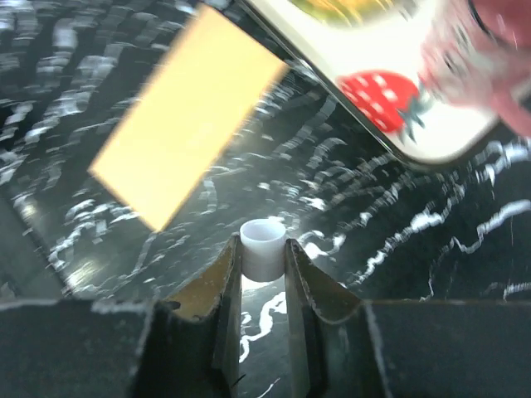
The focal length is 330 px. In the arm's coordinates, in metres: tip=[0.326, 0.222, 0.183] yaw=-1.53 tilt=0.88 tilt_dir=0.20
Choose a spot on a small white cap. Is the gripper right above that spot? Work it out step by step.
Small white cap: pixel (263, 239)
Going straight down, the gripper lands at: (264, 244)
Error right in the image ≈ 0.001 m
Error up in the image ≈ 0.004 m
Image right, in the arm's axes = (cos(yaw), sin(yaw)) = (cos(-1.53), sin(-1.53)) = (0.041, -0.999)
Image up, in the arm's axes = (-sin(yaw), cos(yaw)) = (0.999, 0.041)
Move = error right × image right + error up × image up = 0.001 × (0.041, -0.999) + 0.004 × (0.999, 0.041) = (0.004, -0.001) m
Goal = tip + move = (0.326, 0.222) + (0.004, -0.001) = (0.330, 0.221) m
Distance to move = √(0.004² + (-0.001)²) = 0.004 m
Lined up (within 0.02 m)? 0.004 < 0.02, so yes
